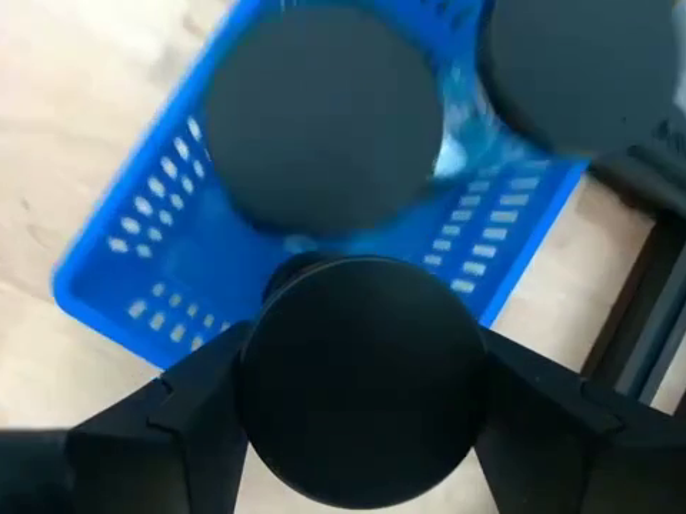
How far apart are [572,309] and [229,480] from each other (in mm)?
184

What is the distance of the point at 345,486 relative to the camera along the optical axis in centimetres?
8.1

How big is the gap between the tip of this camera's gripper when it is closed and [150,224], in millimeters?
80

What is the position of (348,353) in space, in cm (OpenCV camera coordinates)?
(0.1, 1.7, 8.3)

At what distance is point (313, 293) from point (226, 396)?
2.3 cm

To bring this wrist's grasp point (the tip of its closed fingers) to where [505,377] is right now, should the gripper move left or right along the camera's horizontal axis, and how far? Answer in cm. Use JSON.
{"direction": "right", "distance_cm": 2.6}

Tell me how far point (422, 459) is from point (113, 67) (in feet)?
0.568

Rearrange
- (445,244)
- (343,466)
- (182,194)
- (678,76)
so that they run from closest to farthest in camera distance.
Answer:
(343,466) < (678,76) < (182,194) < (445,244)

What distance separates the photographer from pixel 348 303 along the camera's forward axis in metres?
0.083

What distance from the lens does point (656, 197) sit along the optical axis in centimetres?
20.7

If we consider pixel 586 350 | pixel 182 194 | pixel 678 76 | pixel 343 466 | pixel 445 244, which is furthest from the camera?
pixel 586 350

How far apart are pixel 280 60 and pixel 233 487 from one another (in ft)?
0.266

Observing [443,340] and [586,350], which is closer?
[443,340]

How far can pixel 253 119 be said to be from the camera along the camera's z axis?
3.40 inches

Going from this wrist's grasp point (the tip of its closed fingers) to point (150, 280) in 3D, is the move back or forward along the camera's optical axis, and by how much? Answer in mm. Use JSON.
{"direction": "forward", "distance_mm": 49}

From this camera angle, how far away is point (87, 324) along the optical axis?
0.389 ft

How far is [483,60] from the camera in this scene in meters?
0.094

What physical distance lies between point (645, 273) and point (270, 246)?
6.53 inches

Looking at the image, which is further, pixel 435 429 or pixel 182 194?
pixel 182 194

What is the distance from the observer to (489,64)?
0.306ft

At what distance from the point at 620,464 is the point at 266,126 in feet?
0.245

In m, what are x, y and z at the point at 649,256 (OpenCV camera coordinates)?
(0.137, 0.000, 0.218)

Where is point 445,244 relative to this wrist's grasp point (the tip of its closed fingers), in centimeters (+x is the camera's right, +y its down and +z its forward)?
(3.8, -2.4, 7.8)

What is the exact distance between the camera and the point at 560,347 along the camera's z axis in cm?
21.6

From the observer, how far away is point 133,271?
0.148 meters

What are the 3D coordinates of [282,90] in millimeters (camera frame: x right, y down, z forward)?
(-12, -32, 87)
